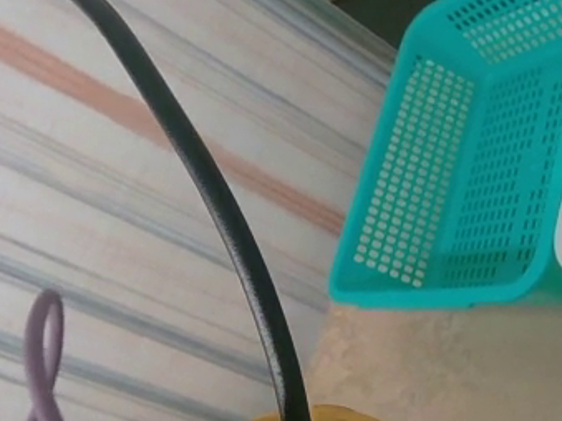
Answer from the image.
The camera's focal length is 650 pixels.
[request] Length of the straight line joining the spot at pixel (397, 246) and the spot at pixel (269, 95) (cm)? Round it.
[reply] 32 centimeters
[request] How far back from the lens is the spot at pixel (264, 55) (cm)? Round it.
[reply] 88 centimeters
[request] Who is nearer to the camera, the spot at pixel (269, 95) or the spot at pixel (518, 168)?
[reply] the spot at pixel (518, 168)
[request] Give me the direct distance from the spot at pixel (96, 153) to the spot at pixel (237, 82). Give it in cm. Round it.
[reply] 21 centimeters
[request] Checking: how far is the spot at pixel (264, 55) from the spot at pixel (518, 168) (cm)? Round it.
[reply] 39 centimeters
